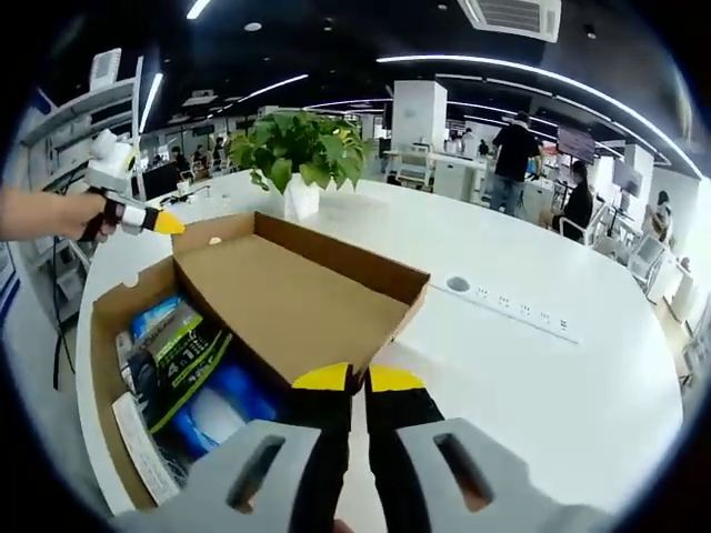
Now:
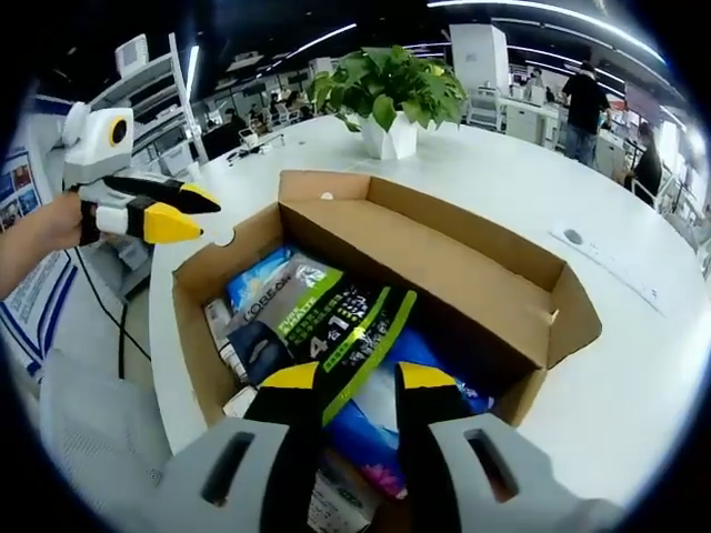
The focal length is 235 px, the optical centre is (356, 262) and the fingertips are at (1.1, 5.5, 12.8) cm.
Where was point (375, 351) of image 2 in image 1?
[202, 376]
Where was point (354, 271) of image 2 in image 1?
[208, 317]
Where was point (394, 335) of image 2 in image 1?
[214, 366]
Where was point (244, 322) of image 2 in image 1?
[139, 351]
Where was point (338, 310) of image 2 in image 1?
[190, 345]
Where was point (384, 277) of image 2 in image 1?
[220, 322]
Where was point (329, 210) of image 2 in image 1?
[208, 258]
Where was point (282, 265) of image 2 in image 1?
[172, 309]
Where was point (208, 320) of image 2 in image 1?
[117, 347]
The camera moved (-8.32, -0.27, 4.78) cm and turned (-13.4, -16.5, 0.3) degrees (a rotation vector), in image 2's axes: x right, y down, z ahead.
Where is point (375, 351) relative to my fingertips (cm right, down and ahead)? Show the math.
In image 1: (202, 376)
Lens distortion: too large to triangulate
Estimated depth: about 13.3 cm
Right of the camera: about 1.1 cm
Down from the camera: about 5.3 cm
From the fingertips = (right, down, depth) - fingertips = (1.1, 5.3, 13.3) - (1.1, 5.5, 12.8) = (0.0, -0.2, 0.5) cm
Is that point where the fingertips would close? maybe
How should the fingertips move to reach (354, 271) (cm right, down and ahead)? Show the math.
In image 1: (208, 317)
Lens distortion: too large to triangulate
Estimated depth: about 19.2 cm
Right of the camera = (x - centre x) * depth / focal length = (354 - 356) * 19.2 / 235 = -0.2 cm
Down from the camera = (y - centre y) * depth / focal length = (271 - 262) * 19.2 / 235 = 0.7 cm
From the fingertips = (right, down, depth) - fingertips = (-0.2, 0.7, 19.2) - (1.1, 5.5, 12.8) = (-1.3, -4.8, 6.4) cm
Is that point where the fingertips would close? no
